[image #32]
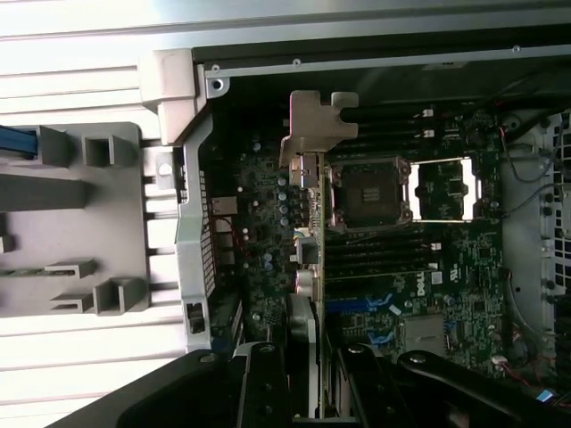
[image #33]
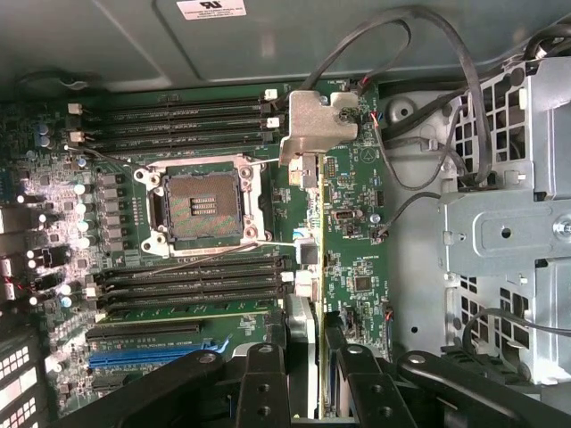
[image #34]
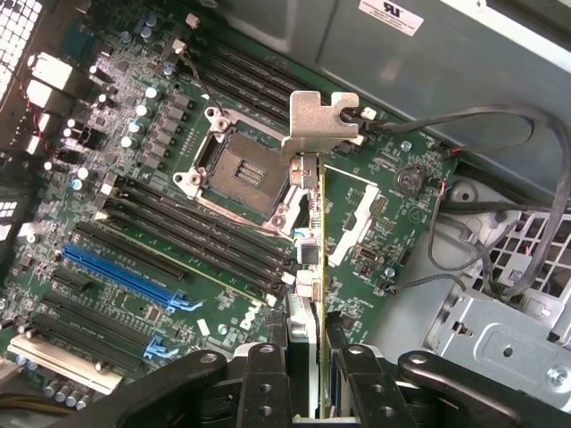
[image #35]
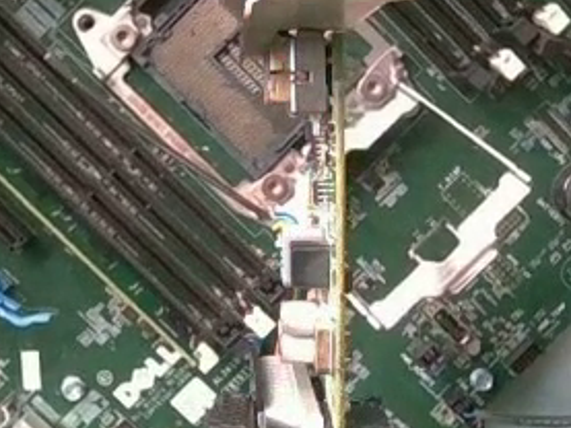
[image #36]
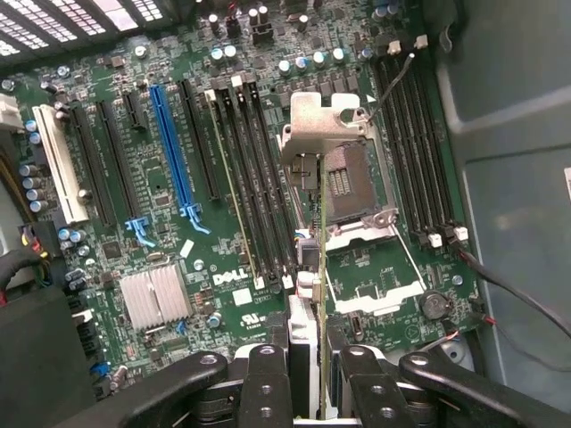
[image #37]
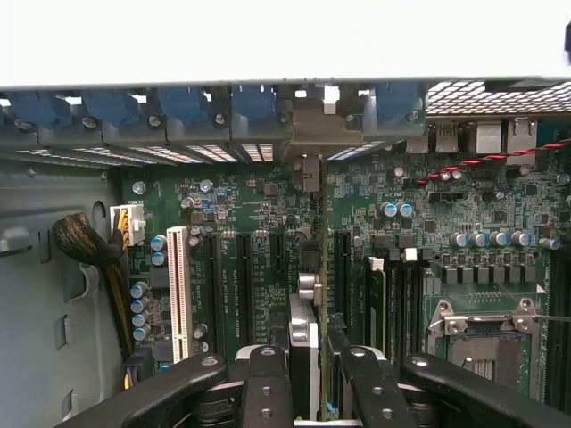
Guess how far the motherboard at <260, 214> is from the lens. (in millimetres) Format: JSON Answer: {"estimate_mm": 222}
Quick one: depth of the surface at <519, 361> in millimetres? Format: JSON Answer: {"estimate_mm": 233}
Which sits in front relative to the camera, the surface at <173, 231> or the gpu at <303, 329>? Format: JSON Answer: {"estimate": "gpu at <303, 329>"}
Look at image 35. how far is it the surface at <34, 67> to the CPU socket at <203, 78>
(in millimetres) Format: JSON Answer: {"estimate_mm": 56}
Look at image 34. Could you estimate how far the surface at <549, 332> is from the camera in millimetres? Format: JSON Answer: {"estimate_mm": 206}
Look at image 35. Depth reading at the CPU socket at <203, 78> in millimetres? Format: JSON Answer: {"estimate_mm": 267}
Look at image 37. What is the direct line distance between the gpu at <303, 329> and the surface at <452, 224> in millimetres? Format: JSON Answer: {"estimate_mm": 142}
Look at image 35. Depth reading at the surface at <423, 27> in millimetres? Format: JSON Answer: {"estimate_mm": 269}
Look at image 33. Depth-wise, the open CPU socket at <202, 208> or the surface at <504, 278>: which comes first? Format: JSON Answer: {"estimate": "surface at <504, 278>"}
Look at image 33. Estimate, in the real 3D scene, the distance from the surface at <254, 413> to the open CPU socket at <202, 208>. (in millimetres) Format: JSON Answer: {"estimate_mm": 215}
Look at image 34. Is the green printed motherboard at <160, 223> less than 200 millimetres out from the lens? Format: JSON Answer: {"estimate": false}
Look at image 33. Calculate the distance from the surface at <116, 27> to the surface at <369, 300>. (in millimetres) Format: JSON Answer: {"estimate_mm": 250}
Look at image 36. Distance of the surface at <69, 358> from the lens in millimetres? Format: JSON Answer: {"estimate_mm": 235}
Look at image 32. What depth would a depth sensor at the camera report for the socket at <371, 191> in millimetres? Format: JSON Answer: {"estimate_mm": 368}
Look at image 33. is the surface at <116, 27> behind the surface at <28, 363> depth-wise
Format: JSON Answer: {"estimate": false}
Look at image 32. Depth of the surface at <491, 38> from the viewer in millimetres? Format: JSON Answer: {"estimate_mm": 216}
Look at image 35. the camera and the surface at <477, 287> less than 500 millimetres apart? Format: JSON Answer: {"estimate": true}
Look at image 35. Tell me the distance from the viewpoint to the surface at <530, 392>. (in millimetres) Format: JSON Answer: {"estimate_mm": 298}
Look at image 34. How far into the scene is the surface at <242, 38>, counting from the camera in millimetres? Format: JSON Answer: {"estimate_mm": 265}
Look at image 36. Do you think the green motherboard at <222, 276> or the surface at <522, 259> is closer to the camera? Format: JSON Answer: {"estimate": "surface at <522, 259>"}
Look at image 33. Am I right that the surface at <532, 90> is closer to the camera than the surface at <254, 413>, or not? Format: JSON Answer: {"estimate": false}
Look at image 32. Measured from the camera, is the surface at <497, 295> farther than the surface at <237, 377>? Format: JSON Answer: {"estimate": true}
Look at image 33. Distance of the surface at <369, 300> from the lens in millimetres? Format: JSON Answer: {"estimate_mm": 285}
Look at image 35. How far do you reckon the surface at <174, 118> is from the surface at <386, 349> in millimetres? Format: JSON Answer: {"estimate_mm": 107}
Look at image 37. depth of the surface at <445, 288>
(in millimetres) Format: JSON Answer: {"estimate_mm": 229}
